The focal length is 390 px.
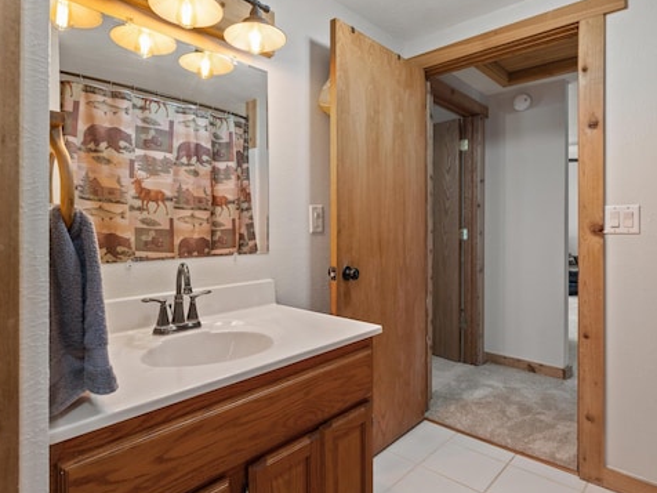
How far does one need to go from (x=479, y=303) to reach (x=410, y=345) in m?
1.32

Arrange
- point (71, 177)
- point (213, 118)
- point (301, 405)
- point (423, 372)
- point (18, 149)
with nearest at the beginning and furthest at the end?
point (18, 149) < point (71, 177) < point (301, 405) < point (213, 118) < point (423, 372)

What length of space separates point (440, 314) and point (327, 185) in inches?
78.9

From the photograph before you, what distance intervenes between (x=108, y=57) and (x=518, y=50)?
1932mm

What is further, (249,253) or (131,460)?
(249,253)

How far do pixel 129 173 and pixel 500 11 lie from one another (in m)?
2.00

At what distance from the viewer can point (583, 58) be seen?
1.76m

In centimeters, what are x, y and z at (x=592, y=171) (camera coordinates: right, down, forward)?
(117, -33, 176)

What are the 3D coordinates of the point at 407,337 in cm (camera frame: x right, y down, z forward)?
(43, 49, 217)

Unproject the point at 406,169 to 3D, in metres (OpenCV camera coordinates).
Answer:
(0.42, -0.42, 2.12)

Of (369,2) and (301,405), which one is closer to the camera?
(301,405)

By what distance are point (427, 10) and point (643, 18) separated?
932mm

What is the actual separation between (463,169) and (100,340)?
10.1ft

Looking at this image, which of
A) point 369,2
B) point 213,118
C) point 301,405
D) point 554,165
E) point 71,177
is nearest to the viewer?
point 71,177

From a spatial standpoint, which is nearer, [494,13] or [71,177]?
[71,177]

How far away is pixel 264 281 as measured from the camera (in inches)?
63.9

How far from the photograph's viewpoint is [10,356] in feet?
1.59

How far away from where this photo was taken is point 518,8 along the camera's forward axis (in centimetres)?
197

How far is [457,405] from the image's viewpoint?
101 inches

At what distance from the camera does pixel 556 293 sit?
2.98m

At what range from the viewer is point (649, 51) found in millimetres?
1630

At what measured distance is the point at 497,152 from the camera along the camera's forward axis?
3206 mm

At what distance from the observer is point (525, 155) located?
3.07 meters
